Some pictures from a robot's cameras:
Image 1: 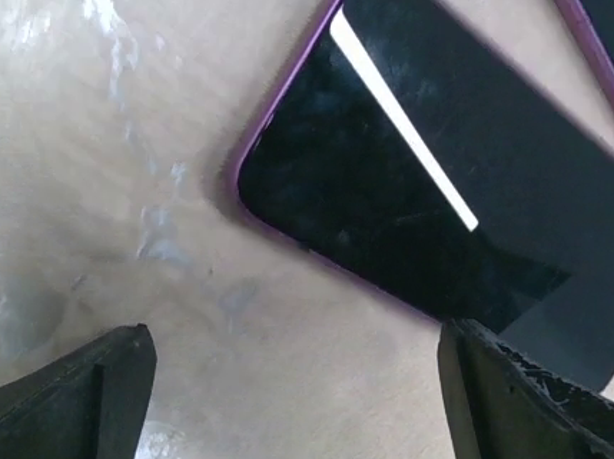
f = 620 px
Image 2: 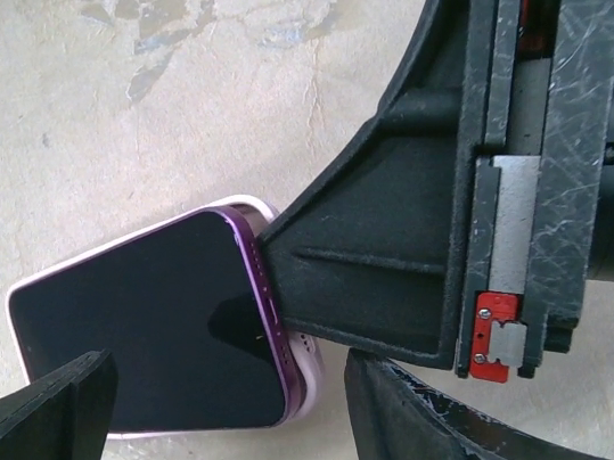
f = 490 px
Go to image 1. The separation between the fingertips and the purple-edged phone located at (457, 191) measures 6 cm.
